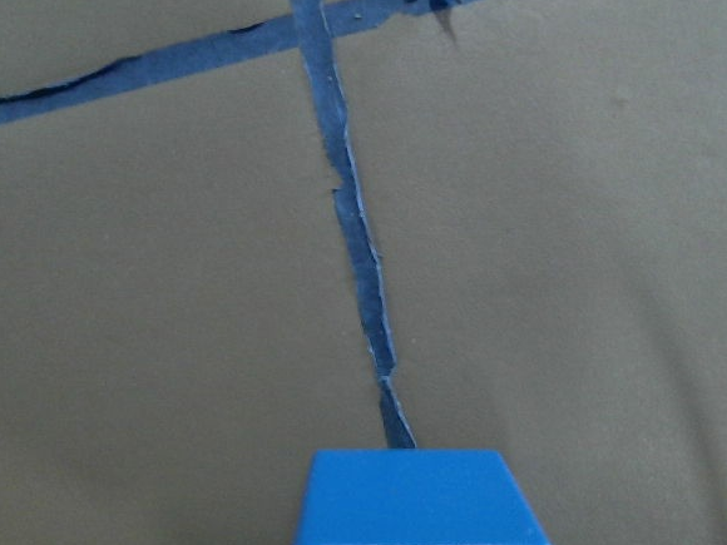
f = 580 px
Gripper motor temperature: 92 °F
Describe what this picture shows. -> Two torn strips of blue tape cross near the top of a dull grey-brown surface, and a smooth bright blue shape pokes in at the bottom edge.
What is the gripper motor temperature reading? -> 92 °F
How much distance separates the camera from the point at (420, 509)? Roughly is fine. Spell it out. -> one hundred thirteen millimetres
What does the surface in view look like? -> It is a plain, grey-brown surface with strips of worn blue tape stuck to it.
